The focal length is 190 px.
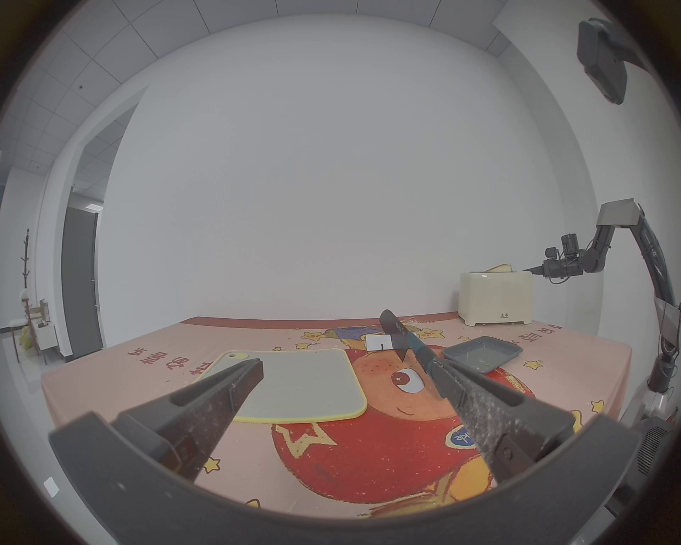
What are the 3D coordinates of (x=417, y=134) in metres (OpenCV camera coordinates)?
(0.333, -0.586, 0.646)

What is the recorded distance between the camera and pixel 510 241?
0.671 metres

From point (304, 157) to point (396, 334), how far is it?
2.210 ft

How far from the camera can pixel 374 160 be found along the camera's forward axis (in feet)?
2.101

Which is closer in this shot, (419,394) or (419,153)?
(419,394)

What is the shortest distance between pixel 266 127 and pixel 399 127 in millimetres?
561

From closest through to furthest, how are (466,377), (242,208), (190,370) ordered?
(466,377), (190,370), (242,208)

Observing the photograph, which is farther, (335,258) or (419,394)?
(335,258)

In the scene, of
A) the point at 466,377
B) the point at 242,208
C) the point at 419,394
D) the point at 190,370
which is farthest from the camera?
the point at 242,208

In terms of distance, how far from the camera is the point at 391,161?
0.643 metres

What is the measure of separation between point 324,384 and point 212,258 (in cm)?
62.7

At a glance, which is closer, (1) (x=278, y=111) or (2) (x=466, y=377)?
(2) (x=466, y=377)

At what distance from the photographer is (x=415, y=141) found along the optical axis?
64.6 cm

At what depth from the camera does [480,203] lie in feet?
2.169

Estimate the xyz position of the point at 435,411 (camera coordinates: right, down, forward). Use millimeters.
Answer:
(116, 171, 177)

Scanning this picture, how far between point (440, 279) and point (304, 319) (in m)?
0.525

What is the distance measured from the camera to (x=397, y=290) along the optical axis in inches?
25.42

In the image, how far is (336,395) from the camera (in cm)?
22.3

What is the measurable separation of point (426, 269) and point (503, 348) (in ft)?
1.311

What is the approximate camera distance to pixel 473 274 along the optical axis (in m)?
0.476

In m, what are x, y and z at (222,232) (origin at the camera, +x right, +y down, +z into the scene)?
(-0.440, -0.144, 0.616)

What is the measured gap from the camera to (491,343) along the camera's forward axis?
0.322m

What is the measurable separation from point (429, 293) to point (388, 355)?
39.4 centimetres
